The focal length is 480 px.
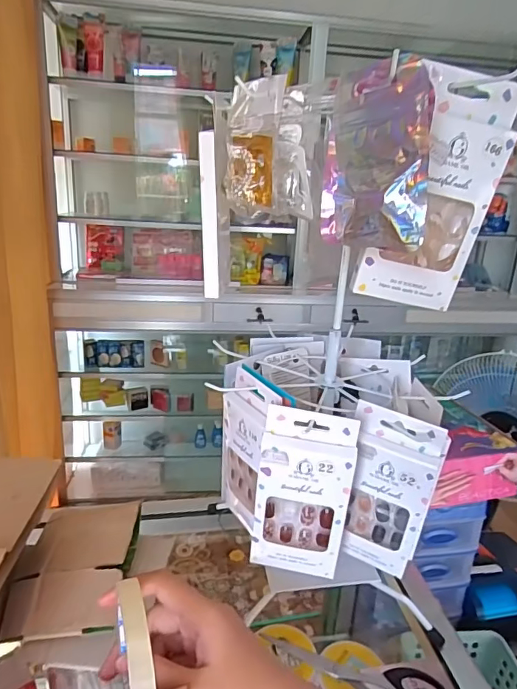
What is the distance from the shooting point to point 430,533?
63.7cm

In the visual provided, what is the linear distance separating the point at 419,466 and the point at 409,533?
6.2 centimetres

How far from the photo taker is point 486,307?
206.8cm

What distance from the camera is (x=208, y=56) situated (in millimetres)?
1814

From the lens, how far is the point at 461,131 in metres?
0.288

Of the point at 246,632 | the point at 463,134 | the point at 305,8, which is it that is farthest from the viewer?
the point at 305,8

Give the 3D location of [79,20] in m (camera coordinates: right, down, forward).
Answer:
(-0.587, -1.063, 1.567)

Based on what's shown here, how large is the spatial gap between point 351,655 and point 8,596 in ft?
1.334

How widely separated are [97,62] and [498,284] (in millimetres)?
1886

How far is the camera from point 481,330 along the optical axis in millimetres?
2061

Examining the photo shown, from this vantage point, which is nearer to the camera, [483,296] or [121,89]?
[121,89]

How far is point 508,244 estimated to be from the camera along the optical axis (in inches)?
82.81

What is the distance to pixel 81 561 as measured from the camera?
440 mm

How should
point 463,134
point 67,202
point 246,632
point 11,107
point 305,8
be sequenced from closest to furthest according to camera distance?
1. point 463,134
2. point 246,632
3. point 11,107
4. point 305,8
5. point 67,202

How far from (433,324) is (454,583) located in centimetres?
144.7

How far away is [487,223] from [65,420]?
2.028m

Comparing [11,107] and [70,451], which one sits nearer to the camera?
[11,107]

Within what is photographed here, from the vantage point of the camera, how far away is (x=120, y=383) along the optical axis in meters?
1.941

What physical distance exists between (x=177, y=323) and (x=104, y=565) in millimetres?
1449

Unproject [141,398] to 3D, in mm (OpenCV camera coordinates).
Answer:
(-477, 219, 1950)

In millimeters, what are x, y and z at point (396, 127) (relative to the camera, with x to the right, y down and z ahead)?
(72, -113, 249)

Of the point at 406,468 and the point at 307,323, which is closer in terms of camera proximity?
the point at 406,468

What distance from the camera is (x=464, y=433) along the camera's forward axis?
0.625m
